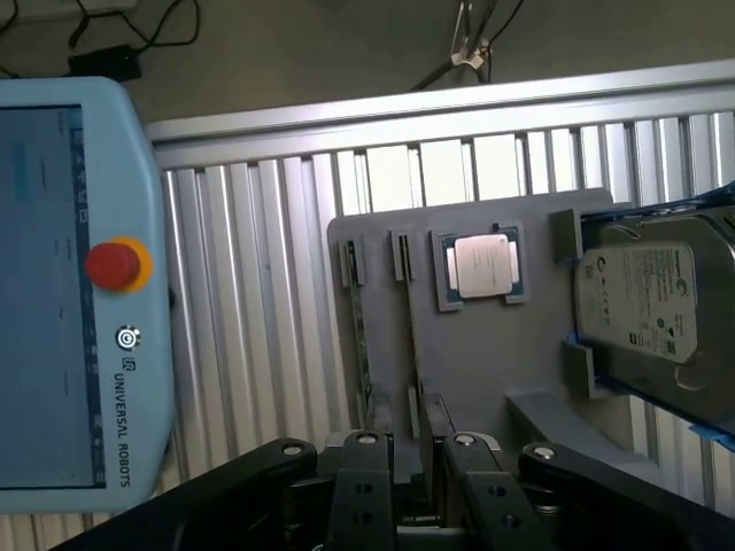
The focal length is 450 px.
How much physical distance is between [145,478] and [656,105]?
45.6cm

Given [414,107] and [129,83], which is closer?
[414,107]

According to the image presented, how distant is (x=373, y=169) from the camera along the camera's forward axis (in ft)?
1.105

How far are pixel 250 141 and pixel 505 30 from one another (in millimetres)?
1070

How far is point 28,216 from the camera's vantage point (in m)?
0.304

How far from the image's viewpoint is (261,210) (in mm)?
344

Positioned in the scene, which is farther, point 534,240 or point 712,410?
point 534,240

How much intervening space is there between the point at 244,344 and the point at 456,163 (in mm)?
210

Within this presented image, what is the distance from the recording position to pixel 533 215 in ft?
1.074

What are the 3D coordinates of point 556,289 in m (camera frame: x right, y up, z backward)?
(0.139, -0.007, -0.329)

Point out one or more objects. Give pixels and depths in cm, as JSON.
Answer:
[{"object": "processor chip", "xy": [484, 264], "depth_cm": 31.5}]

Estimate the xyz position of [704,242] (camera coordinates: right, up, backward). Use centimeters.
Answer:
(14.9, 1.7, -19.7)

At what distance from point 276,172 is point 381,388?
0.179 m

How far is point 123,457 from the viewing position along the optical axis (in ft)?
1.009

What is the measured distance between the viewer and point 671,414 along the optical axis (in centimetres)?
34.0

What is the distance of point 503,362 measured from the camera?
33.1cm

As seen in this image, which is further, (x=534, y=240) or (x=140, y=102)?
(x=140, y=102)

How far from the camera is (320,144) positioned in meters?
0.337
